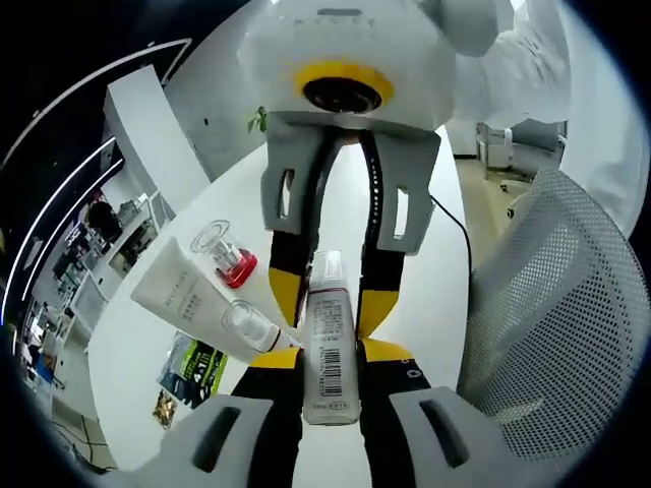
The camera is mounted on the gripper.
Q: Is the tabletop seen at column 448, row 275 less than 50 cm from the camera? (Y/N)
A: Y.
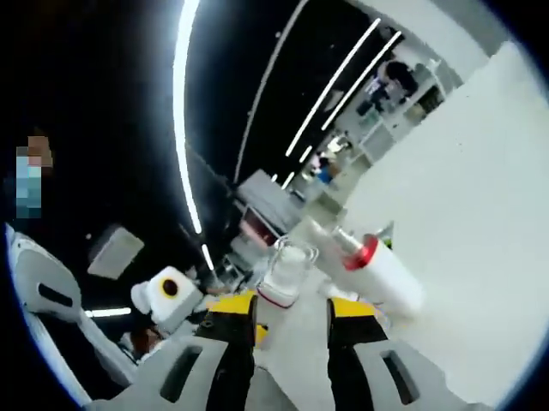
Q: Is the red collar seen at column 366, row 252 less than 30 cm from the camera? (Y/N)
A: Y.
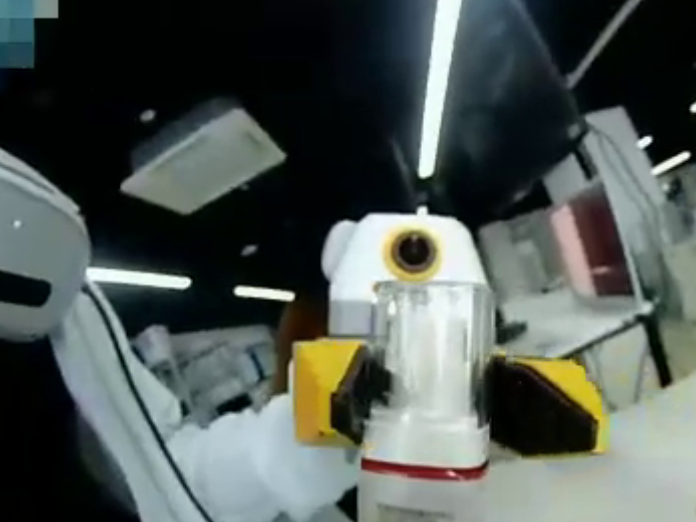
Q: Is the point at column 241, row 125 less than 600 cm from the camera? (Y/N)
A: Y.
